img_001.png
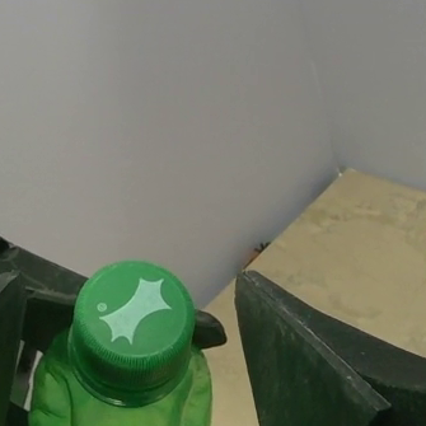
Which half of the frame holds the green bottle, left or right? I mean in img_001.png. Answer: Left.
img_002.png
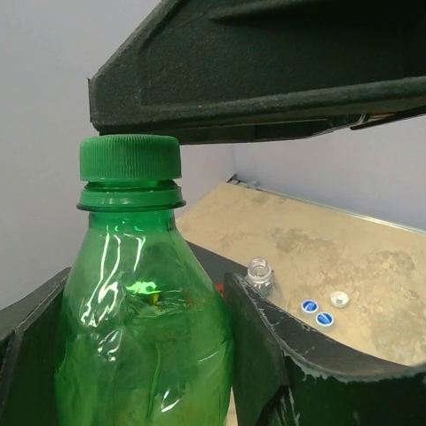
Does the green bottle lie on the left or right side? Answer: Left.
